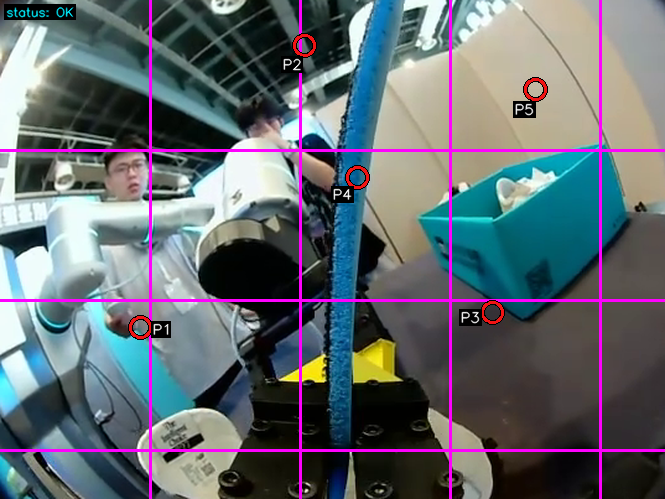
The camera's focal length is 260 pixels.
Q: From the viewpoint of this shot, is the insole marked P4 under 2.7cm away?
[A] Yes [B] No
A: B
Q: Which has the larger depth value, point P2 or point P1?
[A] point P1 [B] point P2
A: B
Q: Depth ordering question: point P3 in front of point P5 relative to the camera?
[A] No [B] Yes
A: B
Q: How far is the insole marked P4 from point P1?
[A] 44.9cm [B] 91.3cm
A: B
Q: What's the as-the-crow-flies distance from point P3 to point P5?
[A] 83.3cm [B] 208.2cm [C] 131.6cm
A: B
